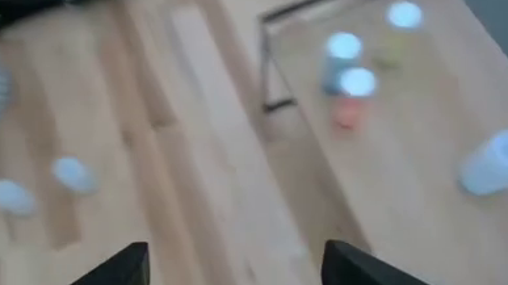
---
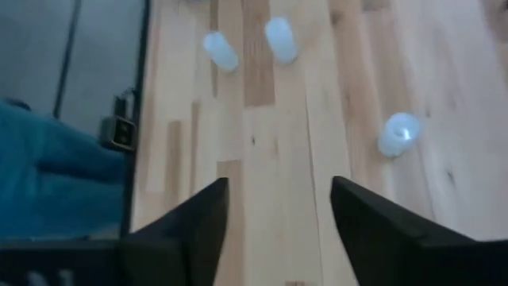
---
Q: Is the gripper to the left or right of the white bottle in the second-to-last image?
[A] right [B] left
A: [B]
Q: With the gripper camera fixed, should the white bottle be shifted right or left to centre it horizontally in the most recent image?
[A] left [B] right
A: [A]
